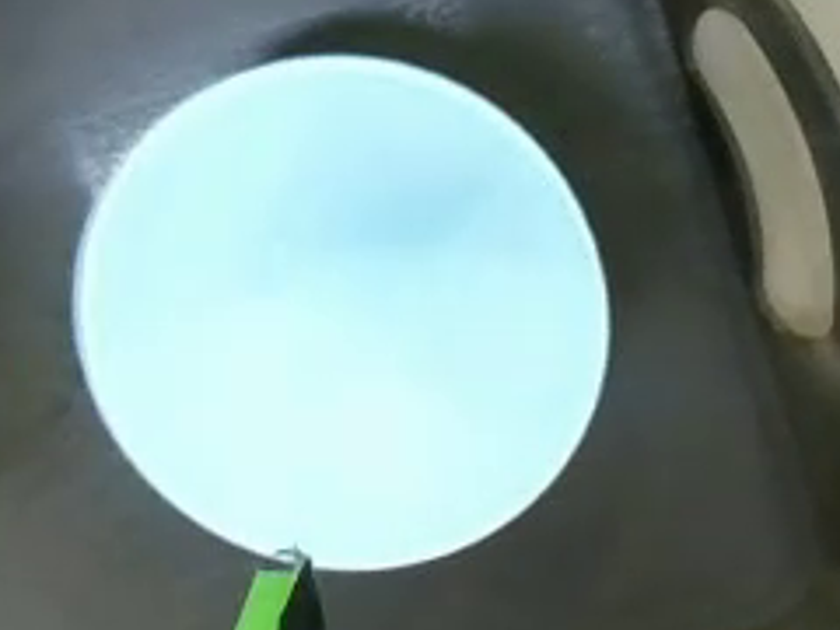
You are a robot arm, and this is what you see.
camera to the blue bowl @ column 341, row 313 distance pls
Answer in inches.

10.8in, roughly.

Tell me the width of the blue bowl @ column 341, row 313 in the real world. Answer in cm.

roughly 11.6cm

